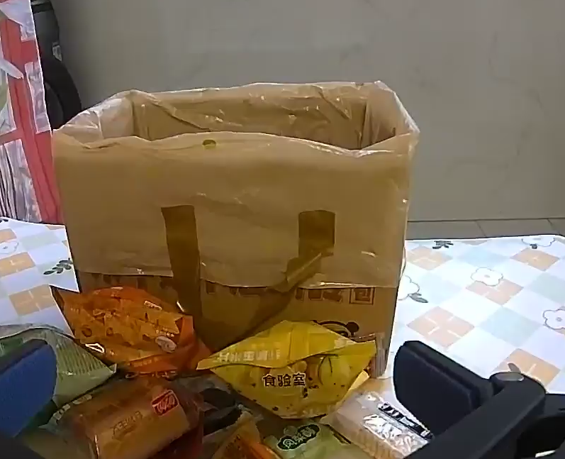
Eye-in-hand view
Prompt: Does the camera see the spot at pixel [443, 133] from a shorter distance than the spot at pixel [539, 432]?
Response: No.

Prompt: Which of these is closer to the viewer: the spot at pixel [127, 240] or the spot at pixel [548, 201]? Reply in plain English.
Response: The spot at pixel [127, 240] is nearer the lens.

Prompt: Can you tell how far the spot at pixel [317, 191] is from the camera? Reply in plain English.
Response: It's roughly 0.40 m from the lens.

